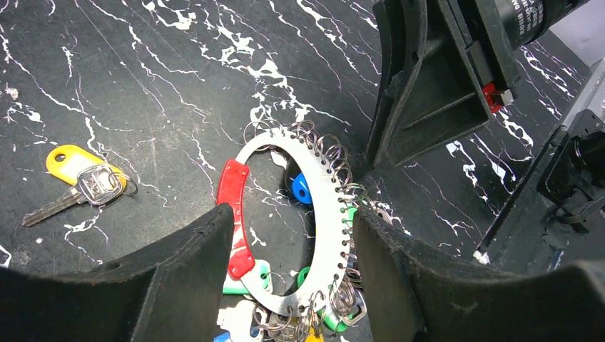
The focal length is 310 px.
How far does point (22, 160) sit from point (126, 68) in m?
0.093

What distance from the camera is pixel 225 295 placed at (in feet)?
0.630

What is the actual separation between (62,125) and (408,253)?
0.733 feet

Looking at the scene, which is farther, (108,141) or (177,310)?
(108,141)

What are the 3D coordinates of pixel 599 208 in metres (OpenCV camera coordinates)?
(0.343, 0.039, 0.346)

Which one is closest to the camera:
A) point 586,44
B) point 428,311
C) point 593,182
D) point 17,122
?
point 428,311

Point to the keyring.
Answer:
(324, 206)

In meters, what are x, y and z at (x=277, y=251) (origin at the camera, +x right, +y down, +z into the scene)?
(-0.014, 0.053, 0.213)

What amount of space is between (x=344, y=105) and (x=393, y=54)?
76 mm

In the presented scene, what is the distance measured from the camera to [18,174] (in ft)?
0.593

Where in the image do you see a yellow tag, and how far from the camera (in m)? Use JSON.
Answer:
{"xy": [75, 171], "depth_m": 0.188}

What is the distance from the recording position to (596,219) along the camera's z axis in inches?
13.38

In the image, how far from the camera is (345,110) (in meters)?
0.284

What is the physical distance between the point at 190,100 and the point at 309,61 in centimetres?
12.1

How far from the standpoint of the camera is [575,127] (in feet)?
1.298

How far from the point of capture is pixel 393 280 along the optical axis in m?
0.086

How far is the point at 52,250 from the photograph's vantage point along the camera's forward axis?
0.172m

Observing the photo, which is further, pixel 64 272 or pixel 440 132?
pixel 440 132

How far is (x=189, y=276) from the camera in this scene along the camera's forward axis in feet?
0.290
